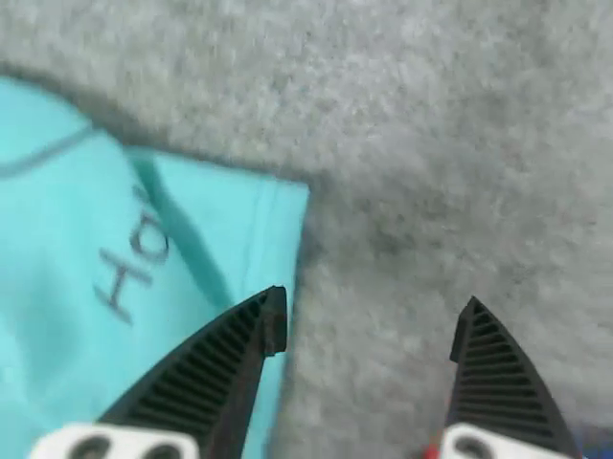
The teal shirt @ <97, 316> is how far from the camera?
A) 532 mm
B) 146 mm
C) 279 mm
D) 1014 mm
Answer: B) 146 mm
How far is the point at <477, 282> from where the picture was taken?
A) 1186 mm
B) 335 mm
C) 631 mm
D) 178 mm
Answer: D) 178 mm
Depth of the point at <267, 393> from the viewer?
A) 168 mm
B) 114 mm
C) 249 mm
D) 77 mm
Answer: A) 168 mm
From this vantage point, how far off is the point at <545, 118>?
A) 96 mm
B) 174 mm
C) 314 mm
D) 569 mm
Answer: B) 174 mm
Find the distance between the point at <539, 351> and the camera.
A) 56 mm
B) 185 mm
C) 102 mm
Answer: B) 185 mm
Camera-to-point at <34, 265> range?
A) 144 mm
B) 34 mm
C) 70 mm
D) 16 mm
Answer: A) 144 mm
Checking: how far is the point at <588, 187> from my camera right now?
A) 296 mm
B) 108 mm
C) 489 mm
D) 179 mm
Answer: D) 179 mm
